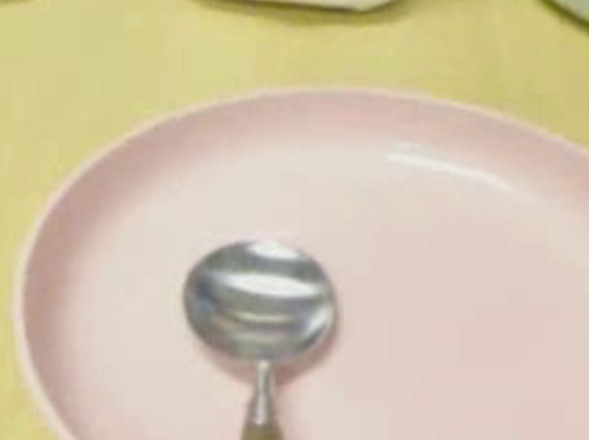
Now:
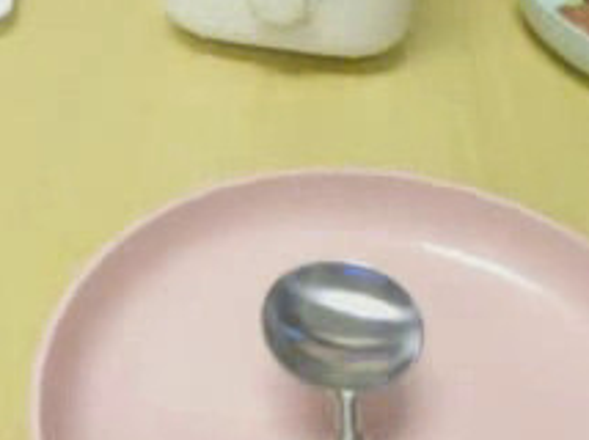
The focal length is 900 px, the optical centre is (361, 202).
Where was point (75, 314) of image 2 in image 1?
[72, 205]
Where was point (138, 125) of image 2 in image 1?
[150, 68]
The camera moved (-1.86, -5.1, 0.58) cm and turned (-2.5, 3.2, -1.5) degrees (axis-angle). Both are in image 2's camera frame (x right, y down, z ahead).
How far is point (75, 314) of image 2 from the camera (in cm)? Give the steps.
Same point in image 1: (72, 205)
Lens distortion: too large to triangulate
Depth ≈ 25.6 cm
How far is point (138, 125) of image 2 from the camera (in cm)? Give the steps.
Same point in image 1: (150, 68)
Lens distortion: too large to triangulate
Depth ≈ 38.4 cm
